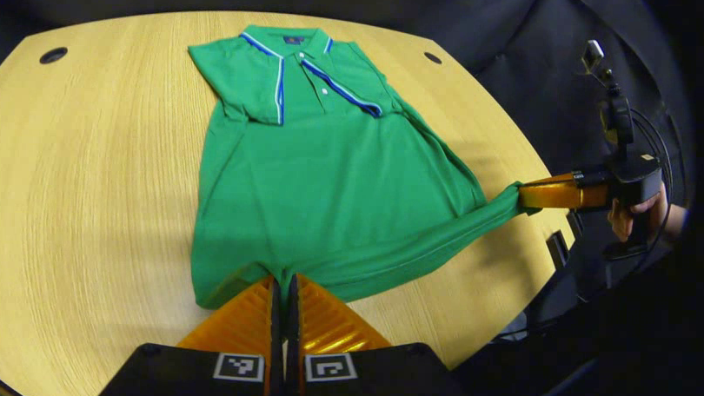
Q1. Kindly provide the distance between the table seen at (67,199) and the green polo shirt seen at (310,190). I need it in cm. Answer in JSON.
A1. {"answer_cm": 24.3}

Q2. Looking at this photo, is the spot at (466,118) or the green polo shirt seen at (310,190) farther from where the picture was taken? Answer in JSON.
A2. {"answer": "spot at (466,118)"}

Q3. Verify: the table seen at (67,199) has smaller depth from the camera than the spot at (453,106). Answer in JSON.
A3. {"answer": true}

